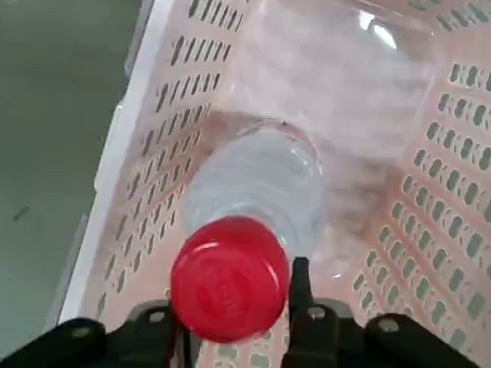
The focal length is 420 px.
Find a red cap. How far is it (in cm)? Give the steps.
Pixel: (229, 277)
Opposite edges: (171, 299), (287, 260)
Size in pixels = sqrt((287 - 171)^2 + (299 - 260)^2) = 122 px
True size: about 3.4 cm
Depth = focal length * true size / size in pixels = 420 * 3.4 / 122 = 11.7 cm
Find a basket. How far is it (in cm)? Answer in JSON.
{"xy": [416, 15], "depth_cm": 29.8}
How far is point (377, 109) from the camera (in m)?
0.323
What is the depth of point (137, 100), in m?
0.165
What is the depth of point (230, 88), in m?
0.321
